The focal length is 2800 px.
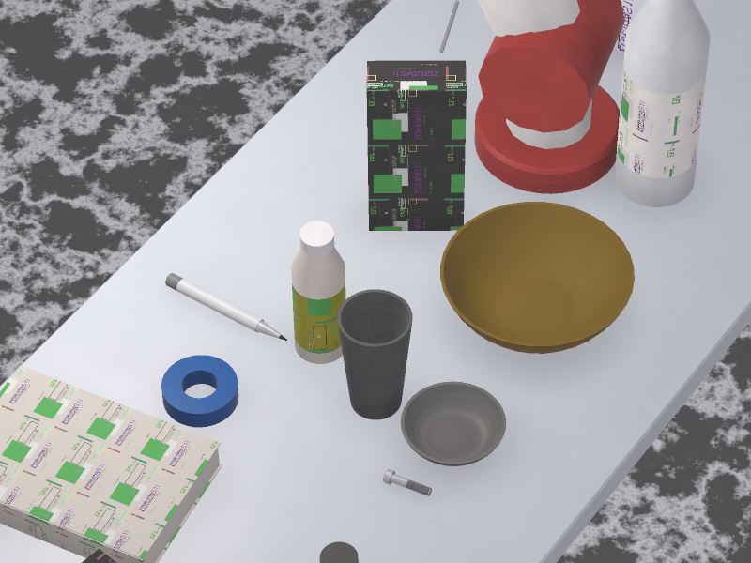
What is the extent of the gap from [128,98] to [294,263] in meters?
1.204

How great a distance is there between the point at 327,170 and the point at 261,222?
0.300 ft

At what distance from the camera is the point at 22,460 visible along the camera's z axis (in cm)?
241.4

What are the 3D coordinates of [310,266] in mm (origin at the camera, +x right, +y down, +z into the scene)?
(-57, -13, 2437)

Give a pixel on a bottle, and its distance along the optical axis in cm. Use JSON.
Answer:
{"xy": [317, 294], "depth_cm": 245.2}

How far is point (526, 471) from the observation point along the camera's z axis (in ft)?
8.009

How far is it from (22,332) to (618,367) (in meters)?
1.051

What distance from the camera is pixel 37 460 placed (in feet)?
7.919

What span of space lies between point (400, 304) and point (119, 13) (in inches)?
54.87

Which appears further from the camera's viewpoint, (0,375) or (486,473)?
(0,375)

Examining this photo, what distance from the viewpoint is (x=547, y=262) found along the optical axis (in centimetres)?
259.0

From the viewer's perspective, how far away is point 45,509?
2.378 metres

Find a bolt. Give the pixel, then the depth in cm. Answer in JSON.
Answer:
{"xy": [406, 482], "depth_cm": 242.2}

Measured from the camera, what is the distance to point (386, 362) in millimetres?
2412

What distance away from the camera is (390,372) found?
7.959ft

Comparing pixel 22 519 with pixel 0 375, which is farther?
pixel 0 375

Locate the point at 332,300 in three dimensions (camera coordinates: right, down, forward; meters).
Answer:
(-0.038, 0.017, 2.464)

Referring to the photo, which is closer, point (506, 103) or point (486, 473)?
point (486, 473)

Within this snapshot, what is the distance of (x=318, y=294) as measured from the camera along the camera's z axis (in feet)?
8.045
